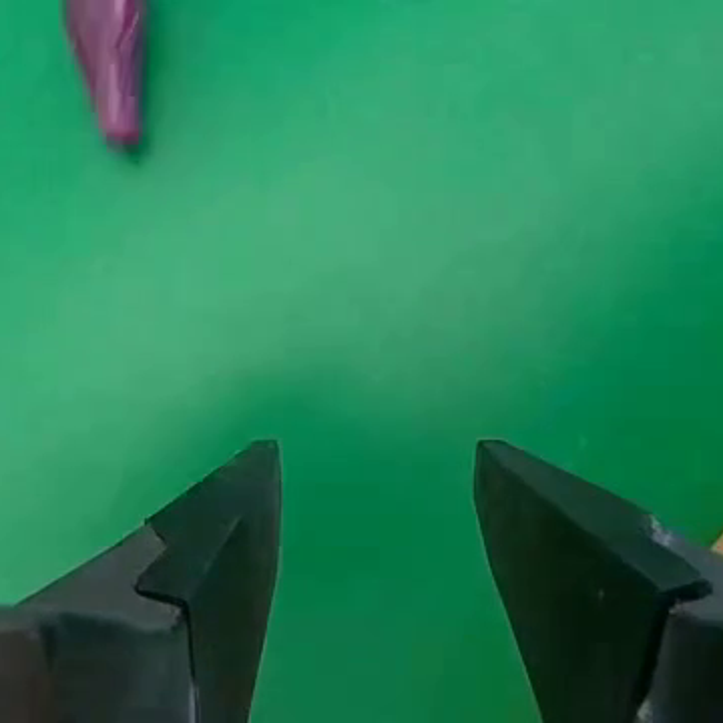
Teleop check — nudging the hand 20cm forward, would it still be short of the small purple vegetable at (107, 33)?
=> No.
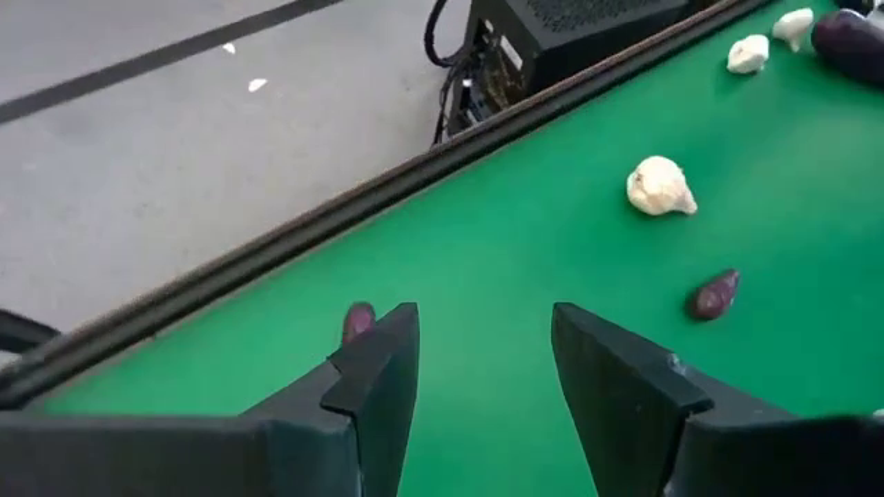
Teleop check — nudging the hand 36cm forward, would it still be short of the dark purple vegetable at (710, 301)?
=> No.
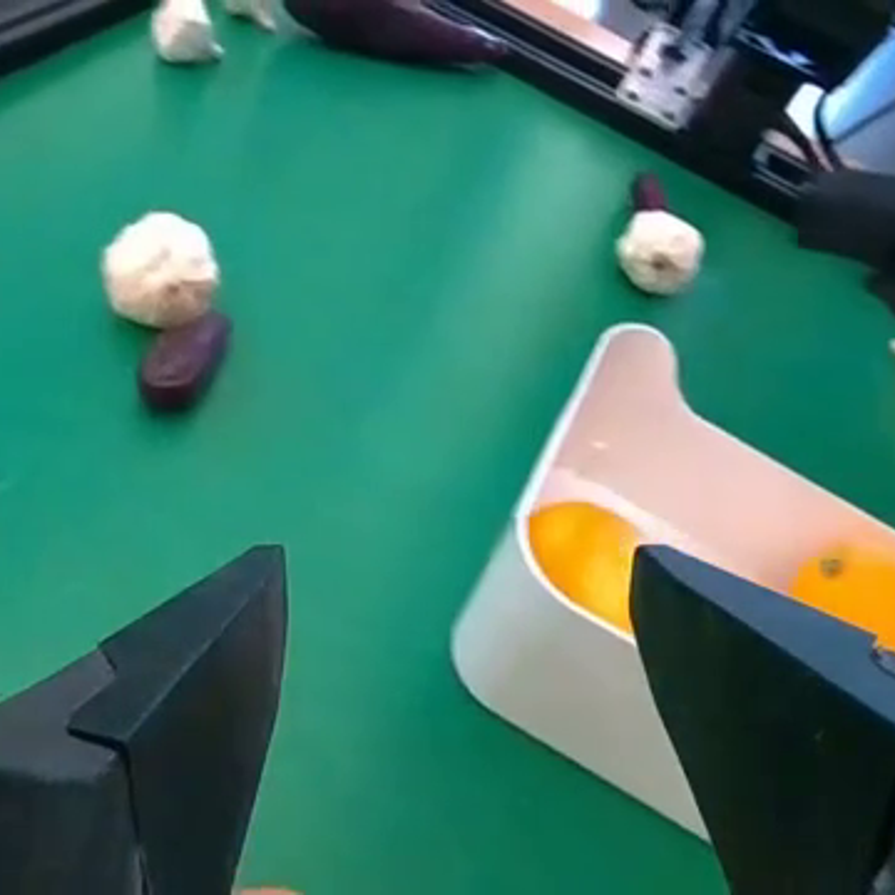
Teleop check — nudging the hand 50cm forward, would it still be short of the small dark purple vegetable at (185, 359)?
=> No.
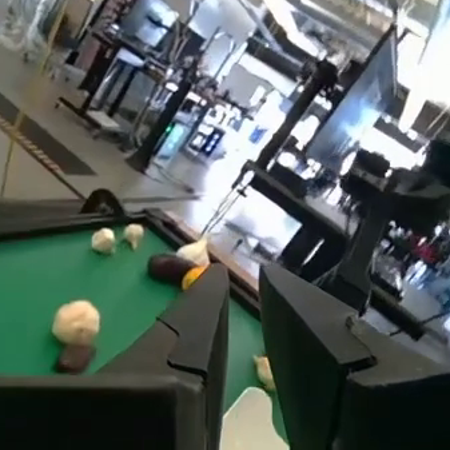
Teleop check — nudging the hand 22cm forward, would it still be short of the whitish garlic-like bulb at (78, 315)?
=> Yes.
